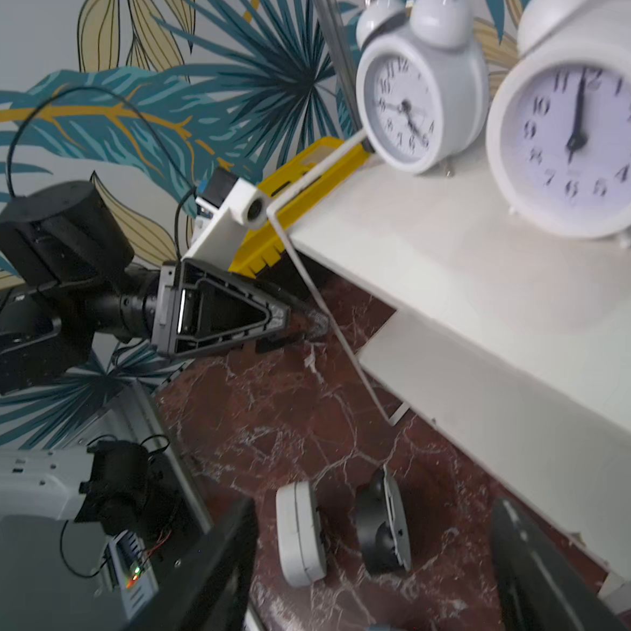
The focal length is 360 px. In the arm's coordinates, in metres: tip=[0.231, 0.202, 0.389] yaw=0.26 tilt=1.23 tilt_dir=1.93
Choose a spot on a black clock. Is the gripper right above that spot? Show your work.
Black clock: at (381, 526)
Going straight down, the gripper lands at: (409, 558)
Gap right in the picture: about -0.072 m
Gap up in the picture: about 0.074 m
Picture right, in the arm's axes = (cos(yaw), sin(yaw)) = (cos(0.26), sin(0.26)) = (0.966, 0.257)
Picture up, in the arm's axes = (-sin(yaw), cos(yaw)) = (-0.257, 0.966)
Move = gap right * picture right + gap up * picture up = -0.072 * (0.966, 0.257) + 0.074 * (-0.257, 0.966) = (-0.089, 0.053) m
Target = tip + move = (0.231, 0.202) + (-0.089, 0.053) = (0.142, 0.255) m
Length of the move = sqrt((-0.089)^2 + 0.053^2) = 0.104 m
Lined up (within 0.02 m)? 0.104 >= 0.02, so no
